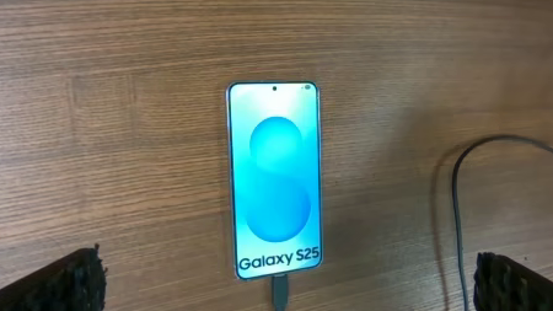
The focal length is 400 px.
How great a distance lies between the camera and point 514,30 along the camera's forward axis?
370 mm

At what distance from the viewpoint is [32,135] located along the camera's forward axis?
25.6cm

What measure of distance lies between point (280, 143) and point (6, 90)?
17.8cm

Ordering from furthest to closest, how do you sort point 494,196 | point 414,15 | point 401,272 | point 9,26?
point 494,196, point 401,272, point 414,15, point 9,26

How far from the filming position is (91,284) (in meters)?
0.095

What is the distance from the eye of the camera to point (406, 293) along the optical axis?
1.184 feet

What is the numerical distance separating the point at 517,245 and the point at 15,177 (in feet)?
1.451

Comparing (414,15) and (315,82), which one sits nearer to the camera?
(315,82)

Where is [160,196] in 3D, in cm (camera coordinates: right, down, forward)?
(-8.1, 2.8, 28.4)

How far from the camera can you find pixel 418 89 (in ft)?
1.122

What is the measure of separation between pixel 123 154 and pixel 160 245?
0.069m

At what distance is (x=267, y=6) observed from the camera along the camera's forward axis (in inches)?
11.54

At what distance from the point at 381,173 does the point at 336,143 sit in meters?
0.052

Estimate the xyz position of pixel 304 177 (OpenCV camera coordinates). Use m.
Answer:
(0.022, 0.017, 0.307)

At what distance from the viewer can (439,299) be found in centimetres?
37.4

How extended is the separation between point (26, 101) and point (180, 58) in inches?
3.86

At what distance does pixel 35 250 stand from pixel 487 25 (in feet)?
1.342

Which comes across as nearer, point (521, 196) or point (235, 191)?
point (235, 191)

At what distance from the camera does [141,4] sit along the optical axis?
0.267 metres

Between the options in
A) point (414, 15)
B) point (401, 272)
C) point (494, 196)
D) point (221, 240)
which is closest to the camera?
point (221, 240)

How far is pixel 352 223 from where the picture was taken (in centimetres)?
33.5

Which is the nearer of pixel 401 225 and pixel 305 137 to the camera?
pixel 305 137

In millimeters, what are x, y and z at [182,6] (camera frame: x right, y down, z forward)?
(-65, -104, 275)
